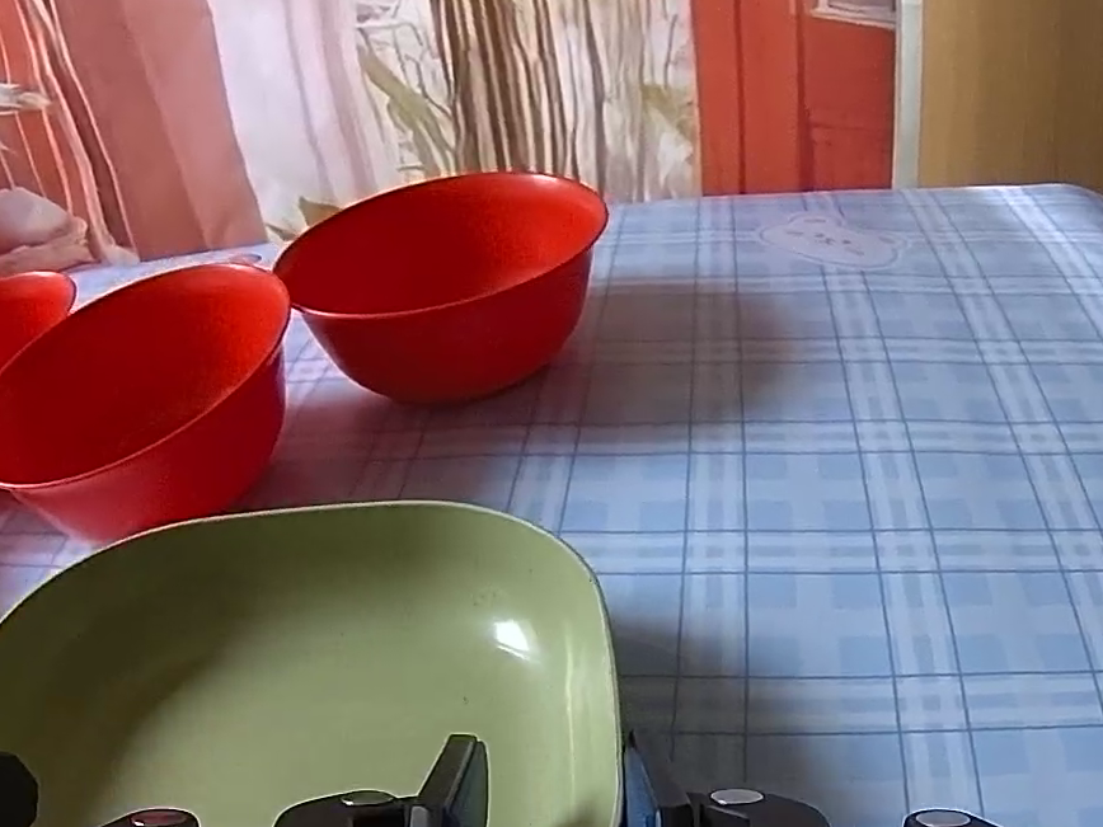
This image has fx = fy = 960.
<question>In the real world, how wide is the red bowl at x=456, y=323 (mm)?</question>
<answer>89 mm.</answer>
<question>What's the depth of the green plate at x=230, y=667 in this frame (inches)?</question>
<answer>8.0 in.</answer>
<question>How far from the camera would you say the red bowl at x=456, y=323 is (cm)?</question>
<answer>27.8 cm.</answer>
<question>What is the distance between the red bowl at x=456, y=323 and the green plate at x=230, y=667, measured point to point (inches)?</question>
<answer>5.0 in.</answer>
